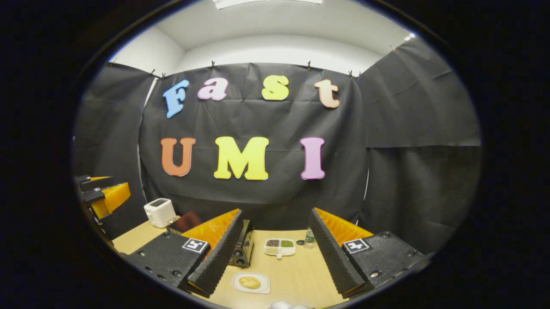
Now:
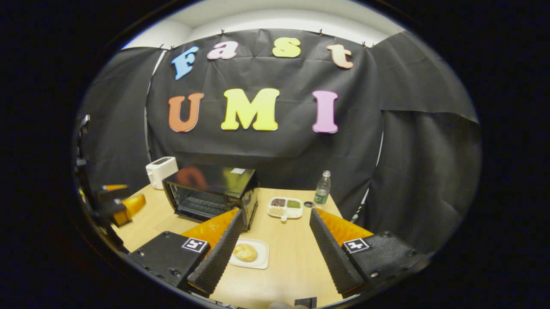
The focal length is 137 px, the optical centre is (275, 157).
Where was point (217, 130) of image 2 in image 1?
[210, 178]
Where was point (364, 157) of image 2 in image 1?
[351, 195]
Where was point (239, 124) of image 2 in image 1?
[232, 174]
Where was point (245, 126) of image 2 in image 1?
[237, 175]
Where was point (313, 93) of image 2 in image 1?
[301, 141]
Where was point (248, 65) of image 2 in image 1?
[237, 109]
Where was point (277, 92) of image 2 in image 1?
[267, 140]
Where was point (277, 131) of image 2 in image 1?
[268, 180]
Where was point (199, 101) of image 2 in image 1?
[191, 147]
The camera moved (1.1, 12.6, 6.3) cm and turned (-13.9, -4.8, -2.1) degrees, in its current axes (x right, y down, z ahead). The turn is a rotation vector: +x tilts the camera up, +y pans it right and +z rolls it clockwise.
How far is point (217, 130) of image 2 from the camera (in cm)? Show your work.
Same point in image 1: (210, 178)
Lens distortion: too large to triangulate
Depth by eye ≈ 78.6 cm
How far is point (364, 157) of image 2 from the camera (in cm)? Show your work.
Same point in image 1: (351, 195)
Lens distortion: too large to triangulate
Depth by eye ≈ 79.2 cm
